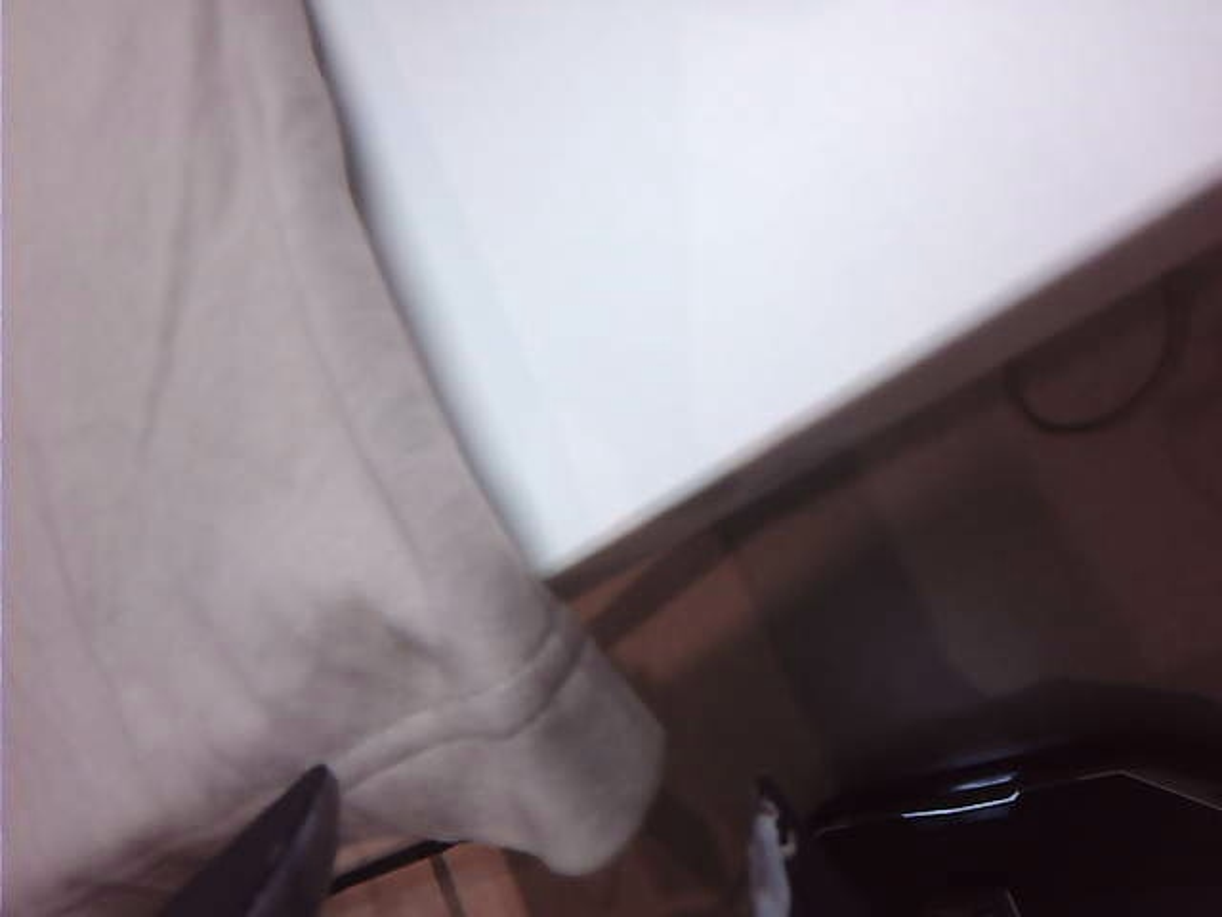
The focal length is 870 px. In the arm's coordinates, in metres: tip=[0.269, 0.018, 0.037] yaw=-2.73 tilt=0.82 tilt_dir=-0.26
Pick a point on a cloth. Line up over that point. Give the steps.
Cloth: pixel (264, 577)
Spot straight below the gripper: (604, 763)
Offset right in the image ≈ -0.072 m
Offset up in the image ≈ 0.012 m
Image right, in the arm's axes = (cos(yaw), sin(yaw)) = (cos(-2.73), sin(-2.73)) = (-0.916, -0.400)
Image up, in the arm's axes = (-sin(yaw), cos(yaw)) = (0.400, -0.916)
Move = offset right × image right + offset up × image up = -0.072 × (-0.916, -0.400) + 0.012 × (0.400, -0.916) = (0.071, 0.018) m
New position = tip + move = (0.269, 0.018) + (0.071, 0.018) = (0.340, 0.036) m
Length of the move = √(0.071² + 0.018²) = 0.073 m
Lined up before moving (within 0.02 m)? 0.073 ≥ 0.02, so no
